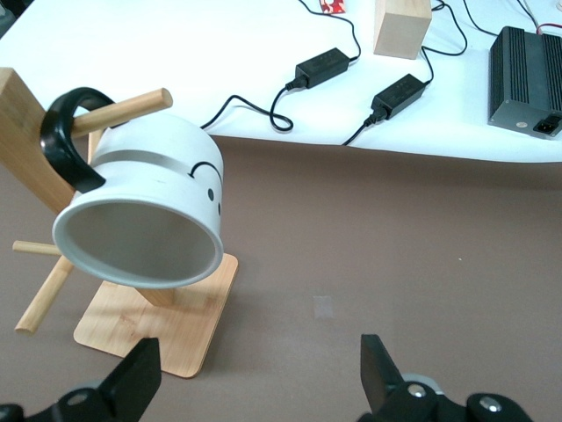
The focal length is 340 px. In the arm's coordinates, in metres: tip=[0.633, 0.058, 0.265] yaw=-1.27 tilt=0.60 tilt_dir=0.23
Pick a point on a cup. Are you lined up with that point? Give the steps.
Cup: at (145, 215)
Where the gripper would land, going straight down: (266, 379)
Gap right in the picture ≈ -0.086 m
Gap up in the picture ≈ 0.094 m
Picture right, in the arm's axes = (cos(yaw), sin(yaw)) = (cos(-1.27), sin(-1.27)) = (0.296, -0.955)
Picture up, in the arm's axes = (-sin(yaw), cos(yaw)) = (0.955, 0.296)
Move = gap right × picture right + gap up × picture up = -0.086 × (0.296, -0.955) + 0.094 × (0.955, 0.296) = (0.064, 0.110) m
New position = tip + move = (0.633, 0.058) + (0.064, 0.110) = (0.697, 0.168) m
Distance to move = √(0.064² + 0.110²) = 0.127 m
Lined up (within 0.02 m)? 0.127 ≥ 0.02, so no
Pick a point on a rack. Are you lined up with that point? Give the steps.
Rack: at (168, 324)
Where the gripper would land, going straight down: (266, 379)
Gap right in the picture ≈ -0.122 m
Gap up in the picture ≈ 0.062 m
Picture right, in the arm's axes = (cos(yaw), sin(yaw)) = (cos(-1.27), sin(-1.27)) = (0.296, -0.955)
Picture up, in the arm's axes = (-sin(yaw), cos(yaw)) = (0.955, 0.296)
Move = gap right × picture right + gap up × picture up = -0.122 × (0.296, -0.955) + 0.062 × (0.955, 0.296) = (0.023, 0.135) m
New position = tip + move = (0.633, 0.058) + (0.023, 0.135) = (0.656, 0.193) m
Distance to move = √(0.023² + 0.135²) = 0.137 m
Lined up (within 0.02 m)? 0.137 ≥ 0.02, so no
